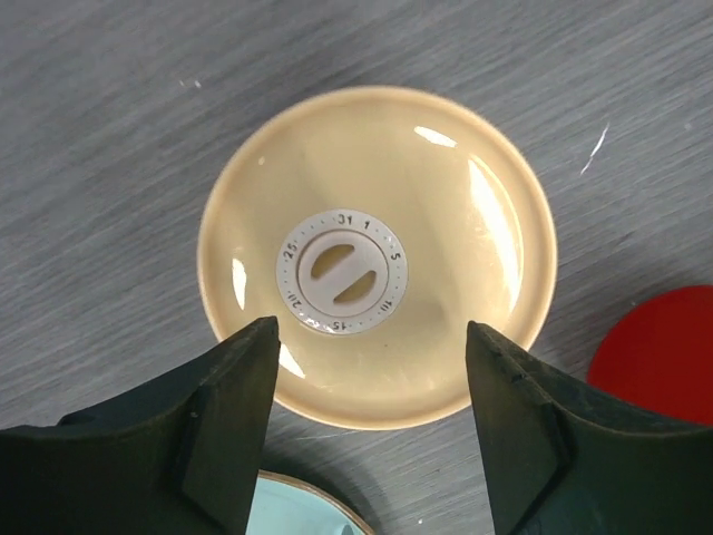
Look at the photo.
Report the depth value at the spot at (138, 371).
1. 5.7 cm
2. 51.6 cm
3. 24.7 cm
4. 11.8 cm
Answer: 3
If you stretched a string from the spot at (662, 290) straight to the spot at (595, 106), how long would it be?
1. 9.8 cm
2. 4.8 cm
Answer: 1
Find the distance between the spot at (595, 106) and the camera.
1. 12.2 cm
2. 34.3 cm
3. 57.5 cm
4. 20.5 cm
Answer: 4
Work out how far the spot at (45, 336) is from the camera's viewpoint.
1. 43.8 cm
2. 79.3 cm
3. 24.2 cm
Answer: 3
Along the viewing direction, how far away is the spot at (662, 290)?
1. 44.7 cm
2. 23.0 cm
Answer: 2
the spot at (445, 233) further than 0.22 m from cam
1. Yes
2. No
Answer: 2
